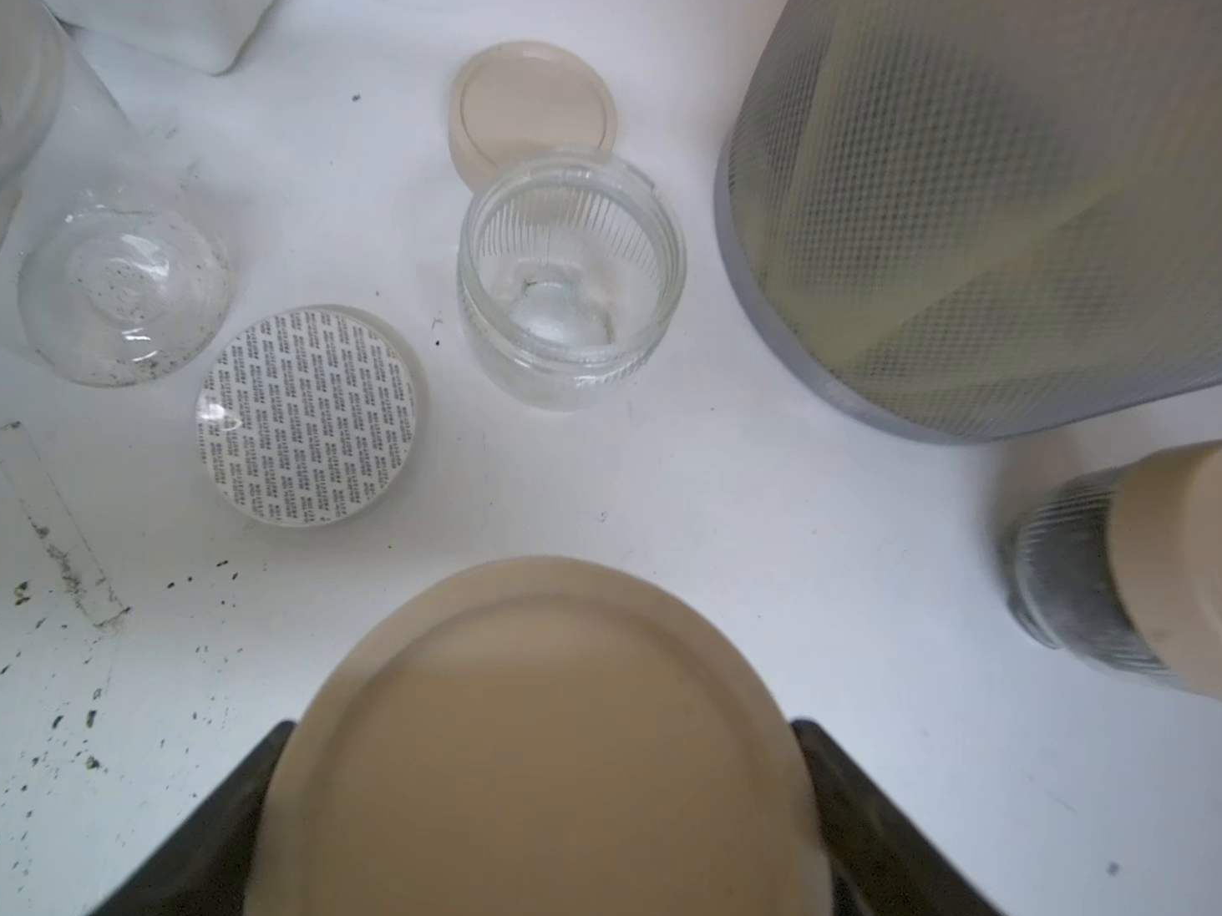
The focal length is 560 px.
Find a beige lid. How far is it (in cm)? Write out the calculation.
Location: (533, 109)
Endpoints: (448, 129), (604, 82)
Size in pixels = sqrt((604 - 448)^2 + (129 - 82)^2) = 163 px
Actual size ≈ 8.2 cm
Depth = focal length * actual size / size in pixels = 560 * 8.2 / 163 = 28.2 cm
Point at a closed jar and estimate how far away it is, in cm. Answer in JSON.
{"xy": [1181, 579], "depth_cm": 17.6}
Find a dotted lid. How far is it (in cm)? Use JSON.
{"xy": [311, 419], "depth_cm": 22.1}
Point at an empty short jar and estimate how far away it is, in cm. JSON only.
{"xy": [571, 283], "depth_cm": 26.0}
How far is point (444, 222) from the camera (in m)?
0.259
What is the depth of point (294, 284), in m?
0.242
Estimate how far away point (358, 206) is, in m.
0.256
